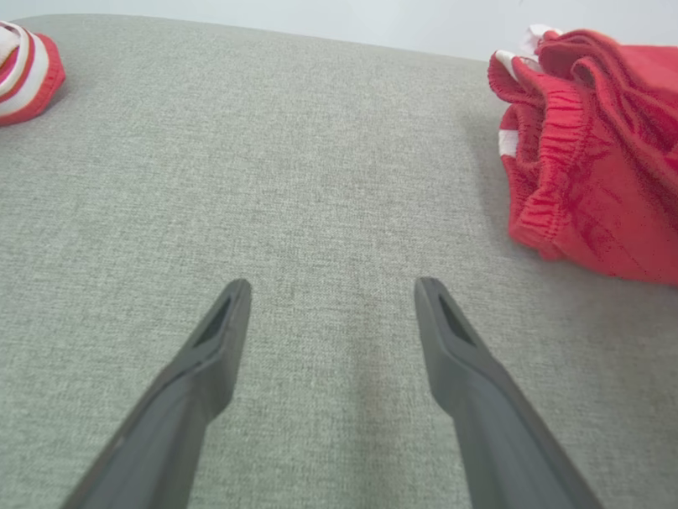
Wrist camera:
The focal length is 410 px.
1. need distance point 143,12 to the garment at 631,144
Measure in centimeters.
Best guess: 61.2 centimeters.
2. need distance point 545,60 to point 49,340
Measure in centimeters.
Best guess: 24.3 centimeters.
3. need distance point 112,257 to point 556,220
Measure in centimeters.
Best guess: 18.3 centimeters.
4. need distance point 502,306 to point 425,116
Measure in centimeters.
Best guess: 15.1 centimeters.
